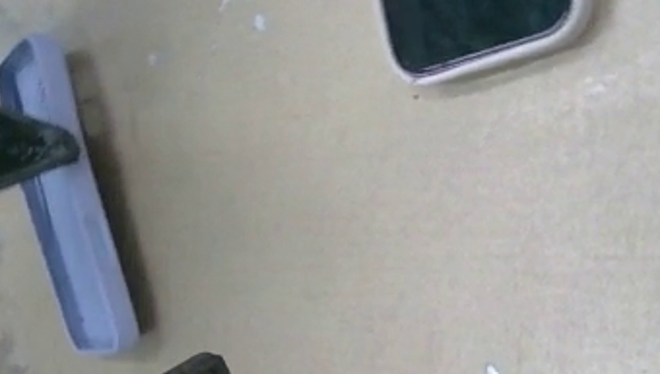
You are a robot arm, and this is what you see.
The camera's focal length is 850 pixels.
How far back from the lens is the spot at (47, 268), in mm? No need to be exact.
471 mm.
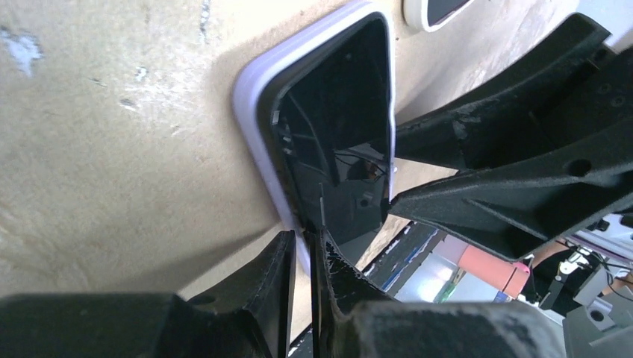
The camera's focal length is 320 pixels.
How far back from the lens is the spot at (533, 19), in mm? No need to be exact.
346 mm.
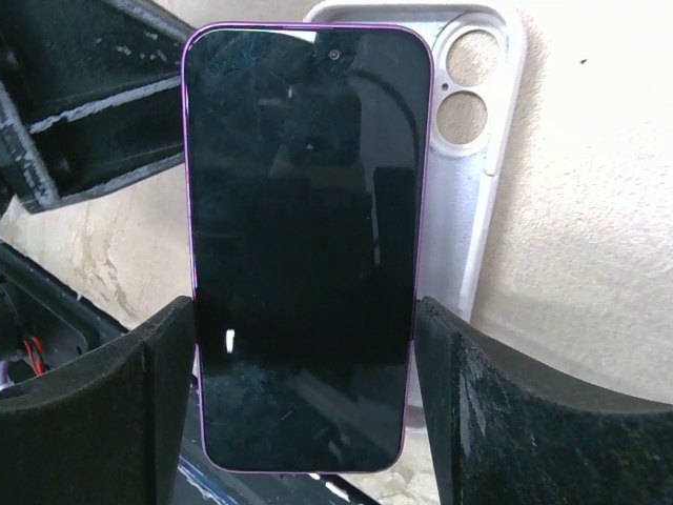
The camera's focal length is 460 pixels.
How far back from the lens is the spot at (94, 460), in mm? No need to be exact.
73 mm.
